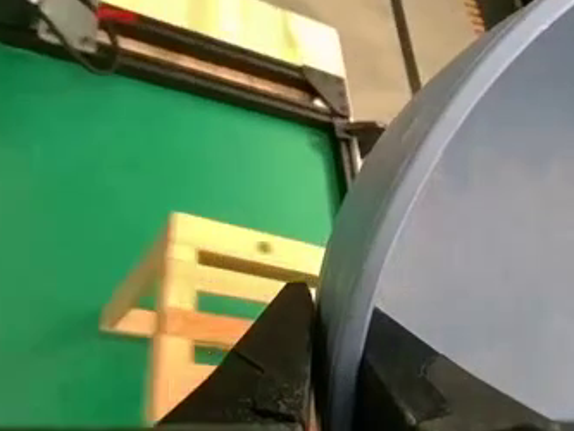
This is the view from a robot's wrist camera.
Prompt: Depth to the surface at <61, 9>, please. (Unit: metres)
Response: 0.503

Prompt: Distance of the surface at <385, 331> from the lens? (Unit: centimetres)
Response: 8.3

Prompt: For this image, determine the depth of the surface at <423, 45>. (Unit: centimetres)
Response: 218.4

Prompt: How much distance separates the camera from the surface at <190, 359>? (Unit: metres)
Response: 0.273

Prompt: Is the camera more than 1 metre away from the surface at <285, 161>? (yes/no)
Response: No.

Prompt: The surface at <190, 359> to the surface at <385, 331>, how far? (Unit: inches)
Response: 8.1

